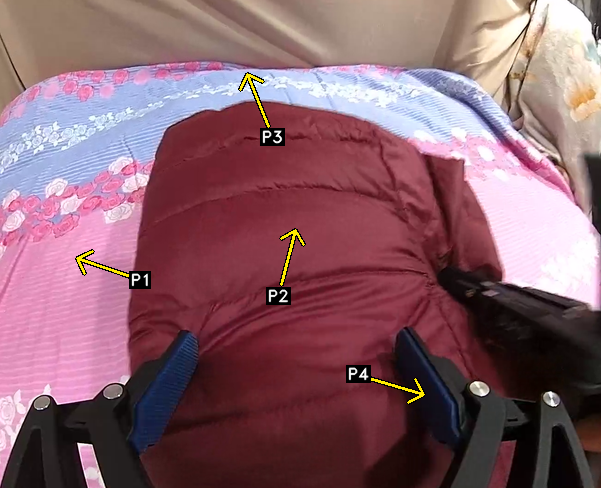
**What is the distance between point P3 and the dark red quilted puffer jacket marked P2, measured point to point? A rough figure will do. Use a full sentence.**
The segment joining point P3 and the dark red quilted puffer jacket marked P2 has a length of 46 cm.

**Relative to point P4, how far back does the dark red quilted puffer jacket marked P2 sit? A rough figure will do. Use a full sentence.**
In this image, the dark red quilted puffer jacket marked P2 is behind point P4 by roughly 6 cm.

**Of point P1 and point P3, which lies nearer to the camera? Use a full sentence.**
In the comparison between point P1 and point P3, the closer to the camera is point P1.

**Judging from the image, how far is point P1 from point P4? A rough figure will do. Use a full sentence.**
The real-world distance between point P1 and point P4 is approximately 29 cm.

